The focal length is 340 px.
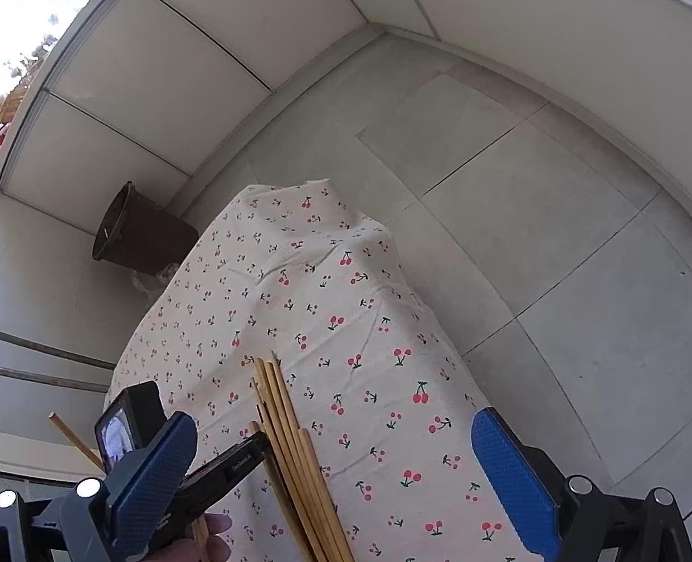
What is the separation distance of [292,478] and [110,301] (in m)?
0.973

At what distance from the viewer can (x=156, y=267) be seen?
0.938 metres

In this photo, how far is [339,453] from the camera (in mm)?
258

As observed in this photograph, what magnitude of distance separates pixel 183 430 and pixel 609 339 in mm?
509

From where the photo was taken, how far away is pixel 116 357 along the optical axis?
811mm

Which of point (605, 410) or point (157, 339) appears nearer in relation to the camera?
point (605, 410)

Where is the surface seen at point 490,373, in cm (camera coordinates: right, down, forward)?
(21.1, 13.0, 45.5)

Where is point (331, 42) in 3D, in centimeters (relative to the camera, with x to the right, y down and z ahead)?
(-4.0, -77.8, 91.6)

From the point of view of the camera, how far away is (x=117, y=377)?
1.786 feet

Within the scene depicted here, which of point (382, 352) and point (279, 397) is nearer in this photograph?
point (382, 352)

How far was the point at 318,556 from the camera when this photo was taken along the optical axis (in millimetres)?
218

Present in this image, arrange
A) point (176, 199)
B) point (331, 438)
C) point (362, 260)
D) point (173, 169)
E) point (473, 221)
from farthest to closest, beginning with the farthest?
point (176, 199), point (173, 169), point (473, 221), point (362, 260), point (331, 438)

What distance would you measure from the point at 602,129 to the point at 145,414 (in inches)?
28.78

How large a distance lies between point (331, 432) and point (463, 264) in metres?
0.373

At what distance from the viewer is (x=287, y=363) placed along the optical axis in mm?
324

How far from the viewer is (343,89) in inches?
36.85

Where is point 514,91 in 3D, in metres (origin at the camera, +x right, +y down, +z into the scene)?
(0.368, -0.427, 0.607)

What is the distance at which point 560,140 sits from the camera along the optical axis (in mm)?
514

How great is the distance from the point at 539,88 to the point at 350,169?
18.34 inches

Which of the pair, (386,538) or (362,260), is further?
(362,260)

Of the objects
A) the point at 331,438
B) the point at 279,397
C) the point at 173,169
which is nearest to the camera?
the point at 331,438

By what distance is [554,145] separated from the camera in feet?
1.701

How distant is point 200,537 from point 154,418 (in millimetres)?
90
